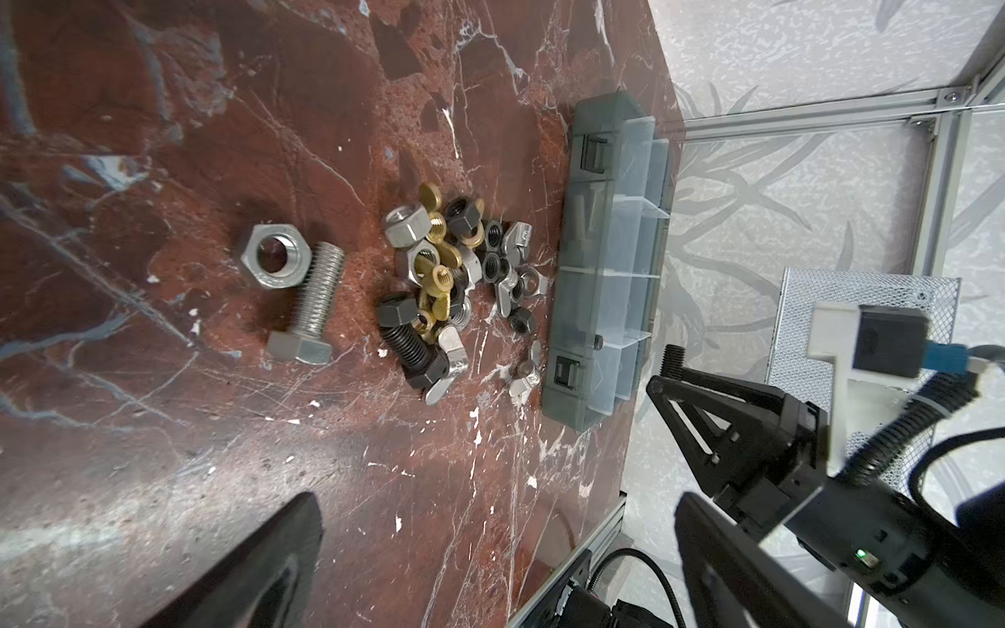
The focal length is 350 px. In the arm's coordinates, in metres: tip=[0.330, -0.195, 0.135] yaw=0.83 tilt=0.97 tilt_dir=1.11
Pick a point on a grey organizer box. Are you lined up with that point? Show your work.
Grey organizer box: at (584, 362)
Going straight down, the gripper lands at: (287, 392)
Error right in the picture: about 0.236 m
Error up in the picture: about -0.051 m (measured in the arm's xy plane; from this camera angle, the point appears above the landing spot)
Picture right, in the arm's axes = (cos(yaw), sin(yaw)) = (cos(0.83), sin(0.83)) = (0.675, 0.738)
Picture up, in the arm's axes = (-sin(yaw), cos(yaw)) = (-0.738, 0.675)
Move = error right * picture right + error up * picture up = 0.236 * (0.675, 0.738) + (-0.051) * (-0.738, 0.675) = (0.197, 0.140) m
Target = tip + move = (0.330, -0.195) + (0.197, 0.140) = (0.527, -0.055) m
Distance to move = sqrt(0.197^2 + 0.140^2) = 0.242 m
Lined up (within 0.02 m)? 0.242 >= 0.02, so no
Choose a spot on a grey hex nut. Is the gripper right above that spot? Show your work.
Grey hex nut: at (406, 221)
Going straight down, the gripper lands at: (287, 392)
Error right in the picture: about 0.055 m
Error up in the picture: about 0.072 m
Picture right, in the arm's axes = (cos(yaw), sin(yaw)) = (cos(0.83), sin(0.83)) = (0.675, 0.738)
Picture up, in the arm's axes = (-sin(yaw), cos(yaw)) = (-0.738, 0.675)
Move = error right * picture right + error up * picture up = 0.055 * (0.675, 0.738) + 0.072 * (-0.738, 0.675) = (-0.016, 0.089) m
Target = tip + move = (0.330, -0.195) + (-0.016, 0.089) = (0.314, -0.106) m
Distance to move = sqrt((-0.016)^2 + 0.089^2) = 0.090 m
Lined up (within 0.02 m)? 0.090 >= 0.02, so no
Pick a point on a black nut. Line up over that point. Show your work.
Black nut: at (395, 306)
Going straight down, the gripper lands at: (287, 392)
Error right in the picture: about 0.048 m
Error up in the picture: about 0.032 m
Picture right, in the arm's axes = (cos(yaw), sin(yaw)) = (cos(0.83), sin(0.83)) = (0.675, 0.738)
Picture up, in the arm's axes = (-sin(yaw), cos(yaw)) = (-0.738, 0.675)
Move = error right * picture right + error up * picture up = 0.048 * (0.675, 0.738) + 0.032 * (-0.738, 0.675) = (0.009, 0.057) m
Target = tip + move = (0.330, -0.195) + (0.009, 0.057) = (0.339, -0.138) m
Distance to move = sqrt(0.009^2 + 0.057^2) = 0.058 m
Already lined up (within 0.02 m)? 0.058 >= 0.02, so no
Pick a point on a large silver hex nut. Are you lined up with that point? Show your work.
Large silver hex nut: at (288, 278)
Going straight down, the gripper lands at: (287, 392)
Error right in the picture: about 0.001 m
Error up in the picture: about 0.051 m
Picture right, in the arm's axes = (cos(yaw), sin(yaw)) = (cos(0.83), sin(0.83)) = (0.675, 0.738)
Picture up, in the arm's axes = (-sin(yaw), cos(yaw)) = (-0.738, 0.675)
Move = error right * picture right + error up * picture up = 0.001 * (0.675, 0.738) + 0.051 * (-0.738, 0.675) = (-0.037, 0.035) m
Target = tip + move = (0.330, -0.195) + (-0.037, 0.035) = (0.293, -0.160) m
Distance to move = sqrt((-0.037)^2 + 0.035^2) = 0.051 m
Lined up (within 0.02 m)? 0.051 >= 0.02, so no
